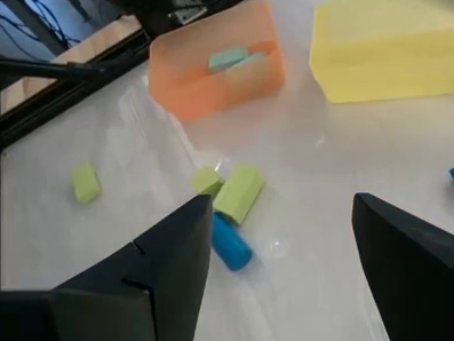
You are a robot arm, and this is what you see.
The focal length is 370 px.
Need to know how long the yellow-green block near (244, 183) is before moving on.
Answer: At full length, the yellow-green block near (244, 183) measures close to 6.1 centimetres.
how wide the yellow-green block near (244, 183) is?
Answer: Measured across, the yellow-green block near (244, 183) comes to 4.0 centimetres.
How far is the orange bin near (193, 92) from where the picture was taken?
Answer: The orange bin near (193, 92) lies at roughly 49.6 centimetres from the camera.
